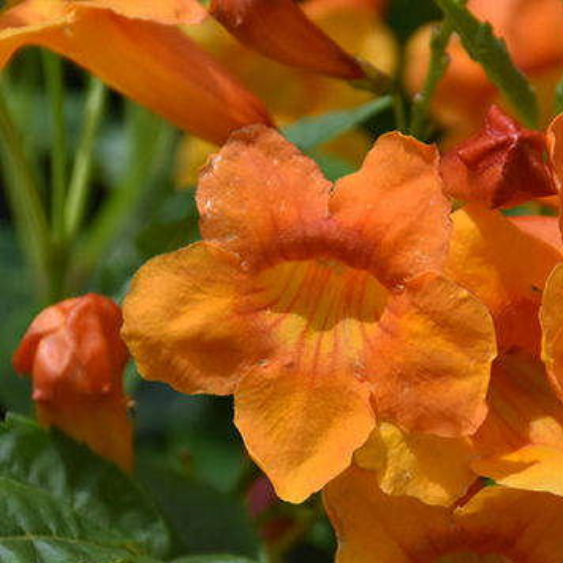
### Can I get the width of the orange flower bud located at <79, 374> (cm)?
Best guess: 1.1 cm.

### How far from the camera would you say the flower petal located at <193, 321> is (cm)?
I'd say 17.0 cm.

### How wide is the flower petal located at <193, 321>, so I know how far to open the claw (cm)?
That'd be about 1.5 cm.

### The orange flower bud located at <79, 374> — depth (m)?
Maybe 0.187 m.

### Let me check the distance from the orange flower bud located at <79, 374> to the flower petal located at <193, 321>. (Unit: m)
Roughly 0.023 m in a straight line.

